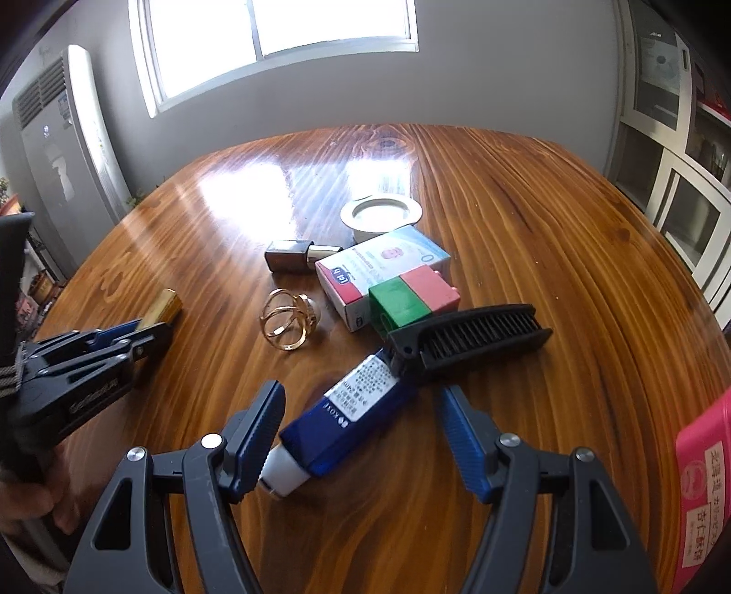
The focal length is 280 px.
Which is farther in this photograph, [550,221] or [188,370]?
[550,221]

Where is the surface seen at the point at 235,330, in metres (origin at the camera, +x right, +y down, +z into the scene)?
(-0.085, 0.012, 0.179)

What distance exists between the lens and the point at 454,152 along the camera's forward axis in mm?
376

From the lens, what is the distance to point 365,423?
116mm

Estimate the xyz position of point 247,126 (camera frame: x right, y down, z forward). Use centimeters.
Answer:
(-50.7, -84.3, 99.6)

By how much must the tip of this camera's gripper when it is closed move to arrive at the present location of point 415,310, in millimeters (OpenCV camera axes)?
(26, -38, 6)

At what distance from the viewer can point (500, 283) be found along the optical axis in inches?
7.26

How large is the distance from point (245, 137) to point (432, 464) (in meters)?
1.389

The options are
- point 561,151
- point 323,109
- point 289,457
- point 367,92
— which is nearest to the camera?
point 289,457

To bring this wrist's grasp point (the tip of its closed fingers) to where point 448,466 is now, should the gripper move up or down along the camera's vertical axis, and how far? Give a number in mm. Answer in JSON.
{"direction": "down", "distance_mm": 35}

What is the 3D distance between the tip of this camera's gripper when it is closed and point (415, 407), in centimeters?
3.0

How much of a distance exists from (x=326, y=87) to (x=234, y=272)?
1083mm

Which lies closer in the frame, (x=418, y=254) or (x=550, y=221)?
(x=418, y=254)

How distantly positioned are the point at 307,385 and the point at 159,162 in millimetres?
1695

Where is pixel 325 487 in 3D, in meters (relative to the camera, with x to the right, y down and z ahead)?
(-0.016, 0.081, 0.111)

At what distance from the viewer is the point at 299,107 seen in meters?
0.934

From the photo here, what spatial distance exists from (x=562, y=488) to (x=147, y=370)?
0.245m

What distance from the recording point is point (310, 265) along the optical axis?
7.83 inches

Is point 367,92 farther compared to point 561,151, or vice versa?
point 367,92

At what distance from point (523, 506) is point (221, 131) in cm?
148.7

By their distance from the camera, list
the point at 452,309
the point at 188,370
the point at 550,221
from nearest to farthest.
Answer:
1. the point at 452,309
2. the point at 188,370
3. the point at 550,221

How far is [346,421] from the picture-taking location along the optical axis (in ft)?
0.367

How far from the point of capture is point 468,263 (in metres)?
0.200

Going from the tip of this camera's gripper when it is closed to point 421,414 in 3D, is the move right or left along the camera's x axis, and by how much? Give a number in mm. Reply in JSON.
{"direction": "right", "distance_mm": 30}

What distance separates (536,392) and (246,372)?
6.59 inches

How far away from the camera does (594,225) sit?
230 mm

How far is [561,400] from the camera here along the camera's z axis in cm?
12.2
